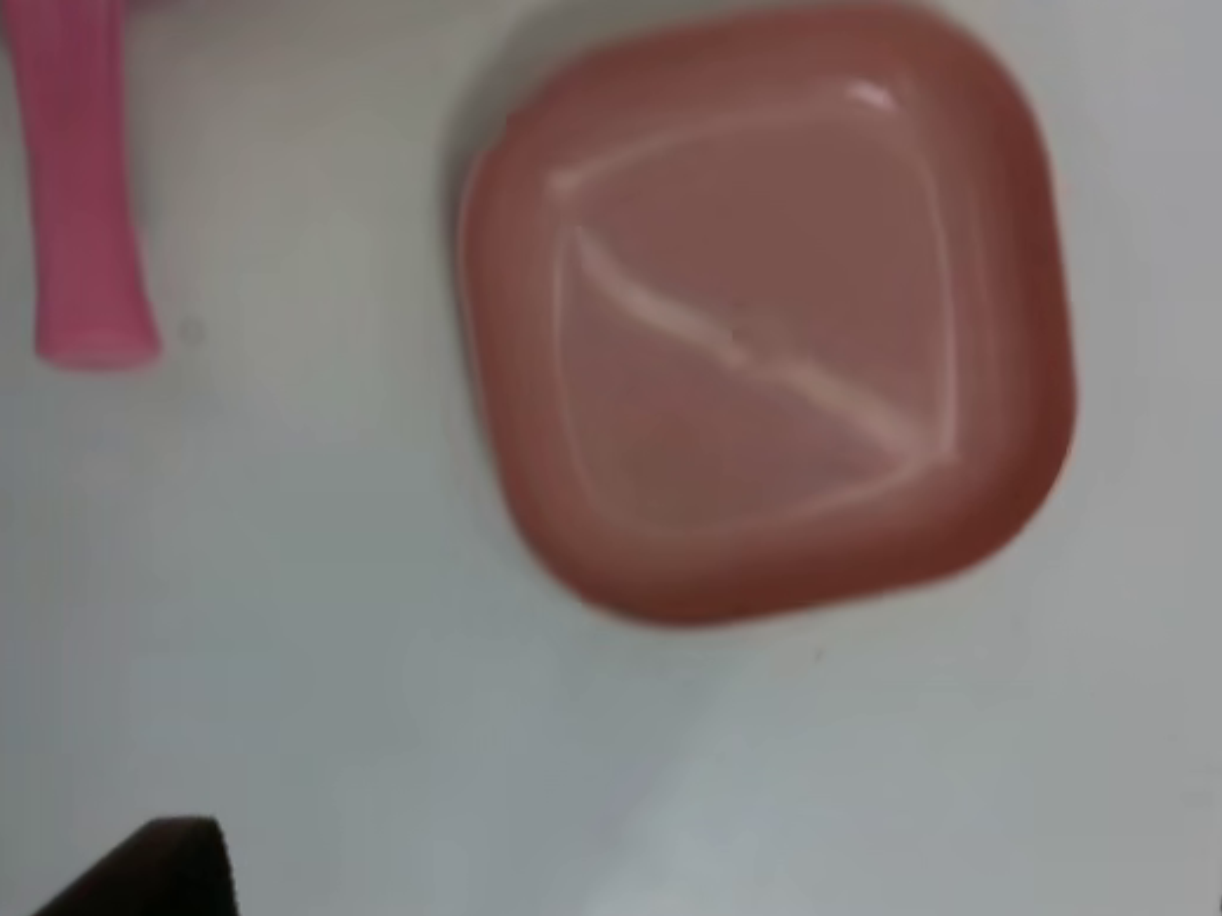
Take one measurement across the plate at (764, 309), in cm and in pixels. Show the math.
Real size ≈ 14.7 cm
Edges: (473, 369), (1061, 257)
Apparent size = sqrt((1061 - 473)^2 + (369 - 257)^2) = 599 px
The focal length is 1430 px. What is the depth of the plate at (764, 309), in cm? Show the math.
Depth = focal length * real size / apparent size = 1430 * 14.7 / 599 = 35.1 cm
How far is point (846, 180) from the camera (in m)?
0.354
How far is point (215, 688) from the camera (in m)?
0.344
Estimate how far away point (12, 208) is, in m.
0.323
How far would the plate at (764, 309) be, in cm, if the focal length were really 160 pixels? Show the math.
Depth = focal length * real size / apparent size = 160 * 14.7 / 599 = 3.9 cm
